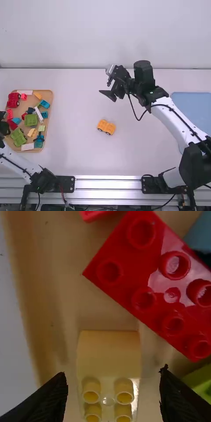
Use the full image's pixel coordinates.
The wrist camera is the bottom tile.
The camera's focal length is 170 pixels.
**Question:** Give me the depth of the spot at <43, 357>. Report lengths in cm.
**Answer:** 10.9 centimetres

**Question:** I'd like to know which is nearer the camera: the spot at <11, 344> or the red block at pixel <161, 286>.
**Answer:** the red block at pixel <161, 286>

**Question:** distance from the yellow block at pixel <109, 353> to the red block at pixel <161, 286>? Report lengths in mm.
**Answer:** 42 millimetres

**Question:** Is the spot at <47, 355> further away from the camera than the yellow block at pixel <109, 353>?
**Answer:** yes

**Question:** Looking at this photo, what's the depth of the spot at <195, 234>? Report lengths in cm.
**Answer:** 6.7 centimetres

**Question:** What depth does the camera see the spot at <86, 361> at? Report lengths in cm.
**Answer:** 8.6 centimetres

